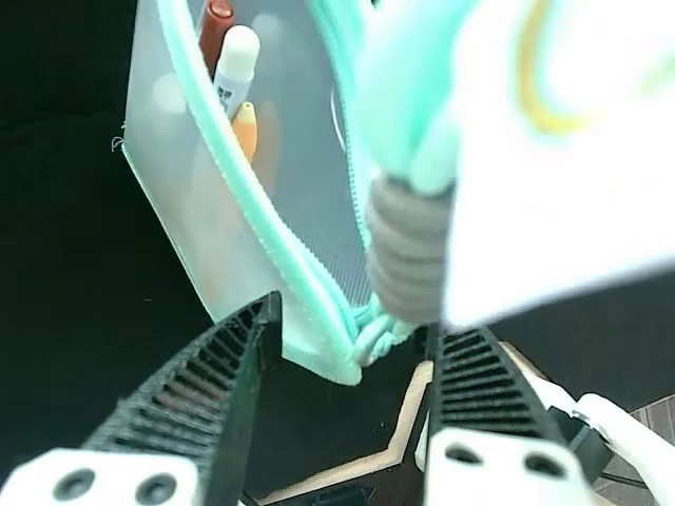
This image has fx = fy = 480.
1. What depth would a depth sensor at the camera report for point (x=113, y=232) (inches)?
14.1
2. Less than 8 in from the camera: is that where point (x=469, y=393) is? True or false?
True.
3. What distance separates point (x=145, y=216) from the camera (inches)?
14.1
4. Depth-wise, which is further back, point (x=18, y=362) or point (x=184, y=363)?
point (x=18, y=362)
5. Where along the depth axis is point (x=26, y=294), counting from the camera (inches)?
14.1
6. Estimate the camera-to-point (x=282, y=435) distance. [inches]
12.4
